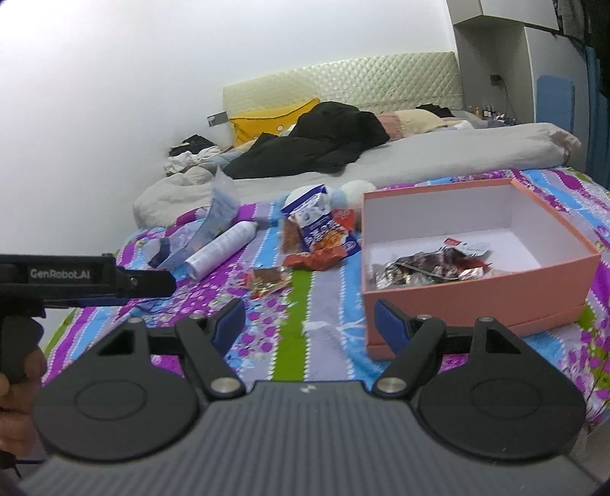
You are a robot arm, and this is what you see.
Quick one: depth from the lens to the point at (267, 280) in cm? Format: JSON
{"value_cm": 55.1}

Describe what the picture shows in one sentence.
A black gripper faces a bed with a colourful striped cover, on which lie snack packets, a white roll and an open pink box, with bedding piled up behind them.

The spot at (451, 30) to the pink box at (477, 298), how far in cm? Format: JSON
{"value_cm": 225.8}

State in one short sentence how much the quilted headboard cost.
I can't tell its price from the photo.

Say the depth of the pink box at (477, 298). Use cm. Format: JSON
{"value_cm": 26.1}

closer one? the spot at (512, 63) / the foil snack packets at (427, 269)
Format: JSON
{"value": "foil snack packets at (427, 269)"}

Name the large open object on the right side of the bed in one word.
Box

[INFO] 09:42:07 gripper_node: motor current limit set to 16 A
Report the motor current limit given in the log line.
16 A

